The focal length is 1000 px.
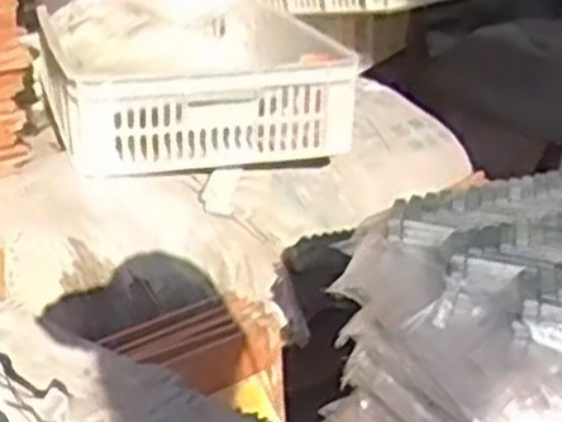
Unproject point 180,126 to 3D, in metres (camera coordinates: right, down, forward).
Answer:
(-0.125, -0.105, 1.247)

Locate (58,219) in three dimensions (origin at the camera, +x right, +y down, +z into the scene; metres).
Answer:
(-0.250, 0.009, 1.114)

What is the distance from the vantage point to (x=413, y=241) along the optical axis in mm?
925

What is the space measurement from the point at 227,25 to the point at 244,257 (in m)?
0.52

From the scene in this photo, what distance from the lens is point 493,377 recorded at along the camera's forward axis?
0.84 m

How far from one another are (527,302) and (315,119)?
516mm

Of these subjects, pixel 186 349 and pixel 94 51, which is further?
pixel 94 51

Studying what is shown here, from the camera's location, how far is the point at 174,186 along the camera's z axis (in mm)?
1261

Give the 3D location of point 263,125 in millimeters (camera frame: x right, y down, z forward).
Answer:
(-22, -108, 1269)

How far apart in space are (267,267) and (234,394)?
198 mm

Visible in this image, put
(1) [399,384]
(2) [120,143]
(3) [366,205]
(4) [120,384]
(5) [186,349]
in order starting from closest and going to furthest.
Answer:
(4) [120,384] → (1) [399,384] → (5) [186,349] → (2) [120,143] → (3) [366,205]

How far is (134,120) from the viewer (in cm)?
122.4

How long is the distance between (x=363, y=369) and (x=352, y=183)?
0.47m

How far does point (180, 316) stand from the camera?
3.692 feet

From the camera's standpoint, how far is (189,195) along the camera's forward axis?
1256mm

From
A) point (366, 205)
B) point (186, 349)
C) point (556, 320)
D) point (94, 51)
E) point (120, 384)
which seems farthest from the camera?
point (94, 51)

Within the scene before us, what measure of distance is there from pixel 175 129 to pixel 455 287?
49.1 cm

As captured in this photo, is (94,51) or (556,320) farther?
(94,51)

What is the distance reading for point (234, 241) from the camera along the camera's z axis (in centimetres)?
123.0

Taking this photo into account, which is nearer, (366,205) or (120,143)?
(120,143)

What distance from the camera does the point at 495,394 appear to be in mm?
843

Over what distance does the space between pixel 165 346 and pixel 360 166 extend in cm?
47.2

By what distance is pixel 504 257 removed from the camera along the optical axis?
2.913 feet
